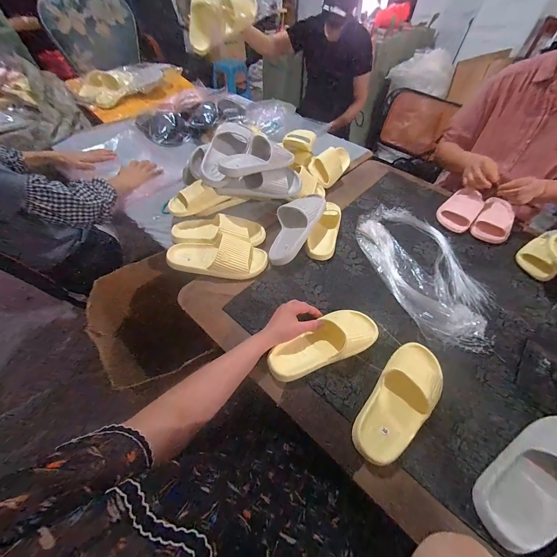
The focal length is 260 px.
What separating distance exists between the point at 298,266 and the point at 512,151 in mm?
858

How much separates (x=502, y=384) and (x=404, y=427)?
265 mm

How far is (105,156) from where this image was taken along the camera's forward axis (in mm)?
949

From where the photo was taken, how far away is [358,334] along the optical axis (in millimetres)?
515

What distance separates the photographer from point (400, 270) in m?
0.695

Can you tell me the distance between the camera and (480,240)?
80.4cm

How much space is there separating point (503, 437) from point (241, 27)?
152.9 cm

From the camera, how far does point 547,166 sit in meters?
0.838

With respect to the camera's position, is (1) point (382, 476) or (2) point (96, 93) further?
(2) point (96, 93)

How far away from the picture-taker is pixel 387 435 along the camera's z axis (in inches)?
17.43

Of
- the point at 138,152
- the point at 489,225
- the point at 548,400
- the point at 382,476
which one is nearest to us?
the point at 382,476

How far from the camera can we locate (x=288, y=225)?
0.732m

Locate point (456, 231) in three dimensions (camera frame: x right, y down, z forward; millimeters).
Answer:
(561, -148, 806)

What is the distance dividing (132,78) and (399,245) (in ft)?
4.577

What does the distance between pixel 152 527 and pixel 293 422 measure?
0.313 m

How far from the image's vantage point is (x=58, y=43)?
1.175 metres

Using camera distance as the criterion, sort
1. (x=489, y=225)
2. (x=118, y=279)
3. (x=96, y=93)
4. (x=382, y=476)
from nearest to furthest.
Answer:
(x=382, y=476) → (x=118, y=279) → (x=489, y=225) → (x=96, y=93)

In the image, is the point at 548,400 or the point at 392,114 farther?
the point at 392,114

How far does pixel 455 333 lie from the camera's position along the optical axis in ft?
1.927

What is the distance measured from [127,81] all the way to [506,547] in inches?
72.32

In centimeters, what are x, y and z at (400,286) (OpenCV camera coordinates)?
(31.6, 2.1, 66.4)

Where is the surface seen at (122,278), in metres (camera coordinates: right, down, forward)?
(-0.439, 0.001, 0.720)

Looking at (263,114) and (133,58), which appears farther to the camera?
(133,58)
